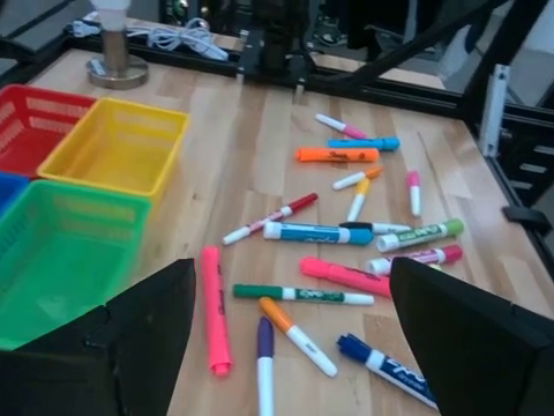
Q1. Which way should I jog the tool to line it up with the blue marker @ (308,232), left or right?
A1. Easy: right.

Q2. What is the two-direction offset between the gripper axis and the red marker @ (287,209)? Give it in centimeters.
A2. To center the red marker @ (287,209) on the tool axis, the gripper moves 1.7 cm right and 9.0 cm down.

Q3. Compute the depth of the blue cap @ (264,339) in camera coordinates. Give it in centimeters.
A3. Estimated at 31.3 cm.

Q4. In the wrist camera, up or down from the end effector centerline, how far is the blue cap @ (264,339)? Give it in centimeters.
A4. Shift 15.2 cm down to line up.

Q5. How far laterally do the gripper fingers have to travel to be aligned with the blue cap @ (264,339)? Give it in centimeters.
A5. Just about 0.9 cm left.

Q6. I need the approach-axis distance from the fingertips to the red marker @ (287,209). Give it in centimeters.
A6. About 31.0 cm.

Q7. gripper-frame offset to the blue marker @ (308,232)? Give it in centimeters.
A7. It's 3.8 cm right, 10.4 cm down and 27.5 cm forward in the gripper's frame.

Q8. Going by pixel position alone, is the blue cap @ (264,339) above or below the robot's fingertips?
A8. In the picture, the blue cap @ (264,339) is below the robot's fingertips.

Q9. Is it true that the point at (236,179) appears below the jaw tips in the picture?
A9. No.

